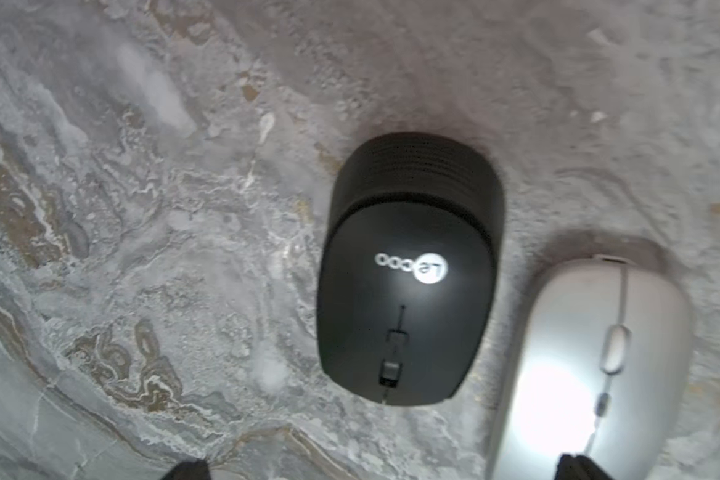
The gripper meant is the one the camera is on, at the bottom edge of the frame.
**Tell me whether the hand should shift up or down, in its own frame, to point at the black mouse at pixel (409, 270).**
Up.

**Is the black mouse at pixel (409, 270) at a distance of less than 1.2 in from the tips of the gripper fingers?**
No.

